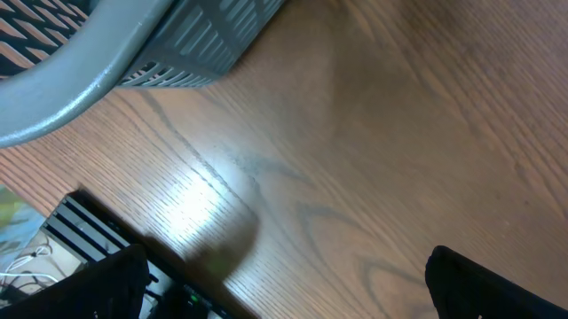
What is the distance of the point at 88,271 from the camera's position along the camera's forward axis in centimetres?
7.2

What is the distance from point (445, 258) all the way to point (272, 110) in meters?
0.301

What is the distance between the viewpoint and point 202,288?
0.393 metres

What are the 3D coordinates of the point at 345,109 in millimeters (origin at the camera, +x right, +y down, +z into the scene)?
(74, -64, 364)

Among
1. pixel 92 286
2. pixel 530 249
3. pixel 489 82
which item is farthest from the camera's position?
pixel 530 249

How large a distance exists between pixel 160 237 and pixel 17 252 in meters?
0.192

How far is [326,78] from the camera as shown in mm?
359

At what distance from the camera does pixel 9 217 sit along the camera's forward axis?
0.379 m

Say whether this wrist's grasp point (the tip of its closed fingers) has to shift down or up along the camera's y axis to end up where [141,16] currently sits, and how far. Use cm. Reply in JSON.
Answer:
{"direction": "up", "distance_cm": 8.0}

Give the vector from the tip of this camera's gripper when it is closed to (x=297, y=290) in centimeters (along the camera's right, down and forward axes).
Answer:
(1.6, 14.5, 29.8)

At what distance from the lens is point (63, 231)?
368mm

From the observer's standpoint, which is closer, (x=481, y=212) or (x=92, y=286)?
(x=92, y=286)

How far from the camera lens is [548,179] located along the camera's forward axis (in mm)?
371

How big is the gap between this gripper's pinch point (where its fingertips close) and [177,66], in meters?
0.138

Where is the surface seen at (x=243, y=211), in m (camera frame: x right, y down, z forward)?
(-0.057, 0.068, 0.381)

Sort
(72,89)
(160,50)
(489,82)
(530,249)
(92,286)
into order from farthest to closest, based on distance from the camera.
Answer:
(530,249) → (489,82) → (160,50) → (72,89) → (92,286)

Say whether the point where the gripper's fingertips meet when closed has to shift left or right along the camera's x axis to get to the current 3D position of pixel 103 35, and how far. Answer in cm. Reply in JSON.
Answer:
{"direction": "left", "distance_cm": 5.7}

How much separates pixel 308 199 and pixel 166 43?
0.276m

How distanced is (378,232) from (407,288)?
90 mm

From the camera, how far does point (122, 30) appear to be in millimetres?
91

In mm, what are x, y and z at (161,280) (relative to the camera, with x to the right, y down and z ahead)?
(-159, 153, 362)

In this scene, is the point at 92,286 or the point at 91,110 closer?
the point at 92,286

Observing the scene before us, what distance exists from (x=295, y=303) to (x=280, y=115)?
25.7 centimetres

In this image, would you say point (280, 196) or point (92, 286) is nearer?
point (92, 286)

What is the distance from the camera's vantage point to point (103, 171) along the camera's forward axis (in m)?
0.377

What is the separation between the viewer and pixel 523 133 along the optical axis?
365 mm
